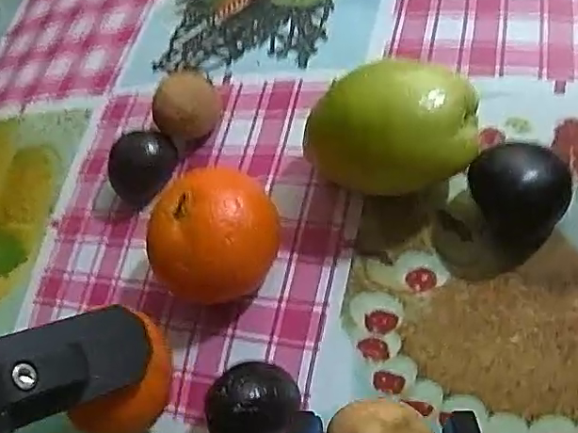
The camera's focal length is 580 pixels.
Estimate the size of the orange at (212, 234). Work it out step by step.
Real size ≈ 3.8 cm
Opposite edges: (196, 302), (229, 170)
Size in pixels = √((229 - 196)² + (302 - 170)²) = 136 px
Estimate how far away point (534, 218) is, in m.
0.144
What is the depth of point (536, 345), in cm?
14.7
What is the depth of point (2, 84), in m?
0.253
